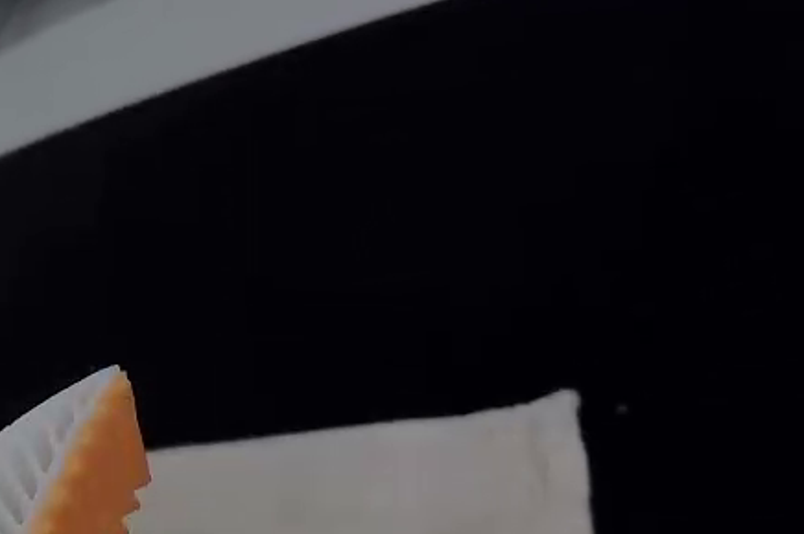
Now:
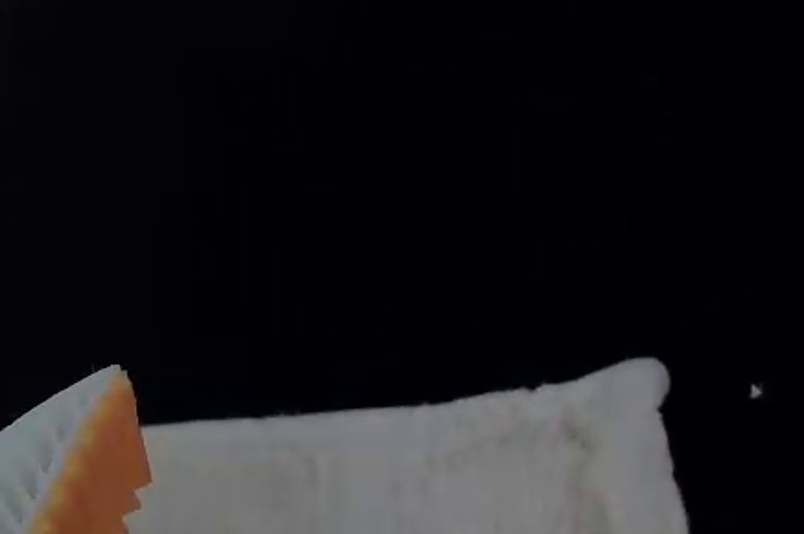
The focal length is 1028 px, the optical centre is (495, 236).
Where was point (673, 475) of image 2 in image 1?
[578, 447]
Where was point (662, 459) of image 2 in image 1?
[573, 440]
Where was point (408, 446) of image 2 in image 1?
[441, 441]
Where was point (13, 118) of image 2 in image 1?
[169, 274]
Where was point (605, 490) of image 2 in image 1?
[544, 455]
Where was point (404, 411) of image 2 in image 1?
[440, 426]
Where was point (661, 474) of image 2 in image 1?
[572, 446]
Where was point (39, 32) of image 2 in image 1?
[186, 222]
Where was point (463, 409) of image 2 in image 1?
[472, 423]
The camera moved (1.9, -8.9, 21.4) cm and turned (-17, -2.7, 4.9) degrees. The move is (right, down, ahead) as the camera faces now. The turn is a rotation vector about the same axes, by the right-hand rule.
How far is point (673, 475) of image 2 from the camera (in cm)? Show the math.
In image 1: (578, 447)
Lens distortion: too large to triangulate
Estimated depth: about 19.7 cm
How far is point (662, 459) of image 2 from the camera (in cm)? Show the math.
In image 1: (573, 440)
Lens distortion: too large to triangulate
Estimated depth: about 19.9 cm
